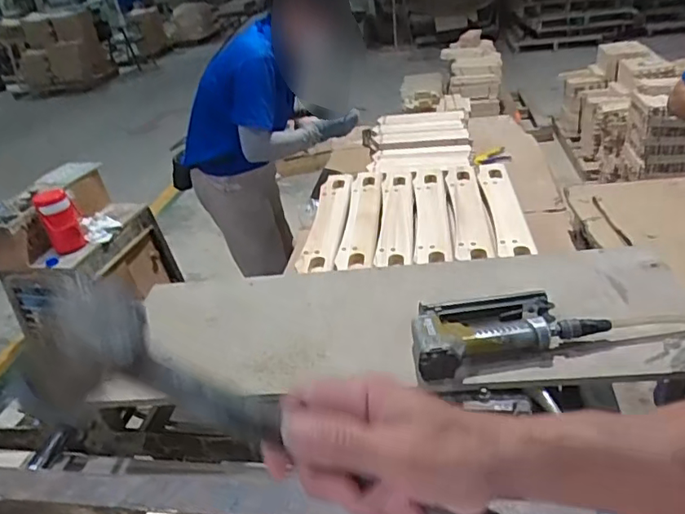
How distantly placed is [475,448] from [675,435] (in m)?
0.143

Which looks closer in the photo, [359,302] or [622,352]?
[622,352]

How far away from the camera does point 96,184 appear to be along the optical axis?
7.807 ft

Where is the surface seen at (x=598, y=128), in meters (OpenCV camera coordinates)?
(1.202, -0.602, 2.616)

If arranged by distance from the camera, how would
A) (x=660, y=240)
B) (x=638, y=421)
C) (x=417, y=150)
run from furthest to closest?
(x=417, y=150)
(x=660, y=240)
(x=638, y=421)

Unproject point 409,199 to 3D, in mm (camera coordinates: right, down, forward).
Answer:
(155, -132, 1285)

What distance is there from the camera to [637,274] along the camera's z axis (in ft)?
2.647

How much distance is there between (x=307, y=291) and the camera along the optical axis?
0.911m

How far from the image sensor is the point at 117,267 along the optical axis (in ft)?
7.208

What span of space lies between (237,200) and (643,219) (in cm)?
122.9

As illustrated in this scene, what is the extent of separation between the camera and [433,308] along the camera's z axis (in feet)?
2.534

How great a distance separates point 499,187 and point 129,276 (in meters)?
1.559

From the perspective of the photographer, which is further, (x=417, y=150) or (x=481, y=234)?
(x=417, y=150)

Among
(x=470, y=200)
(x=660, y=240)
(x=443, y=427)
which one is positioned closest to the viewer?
(x=443, y=427)

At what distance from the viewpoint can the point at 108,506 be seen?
25.40 inches

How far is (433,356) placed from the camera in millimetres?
674

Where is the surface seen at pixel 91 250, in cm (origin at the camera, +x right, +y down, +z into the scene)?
(-92.9, -2.3, 206.8)

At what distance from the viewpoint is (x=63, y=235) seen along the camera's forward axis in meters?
2.098

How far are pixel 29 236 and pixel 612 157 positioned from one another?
244.0 centimetres

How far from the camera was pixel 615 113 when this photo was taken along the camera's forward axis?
2498mm

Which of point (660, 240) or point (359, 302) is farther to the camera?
point (660, 240)

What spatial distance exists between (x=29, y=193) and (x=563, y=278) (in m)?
2.163

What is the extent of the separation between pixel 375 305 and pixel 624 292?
0.355 m
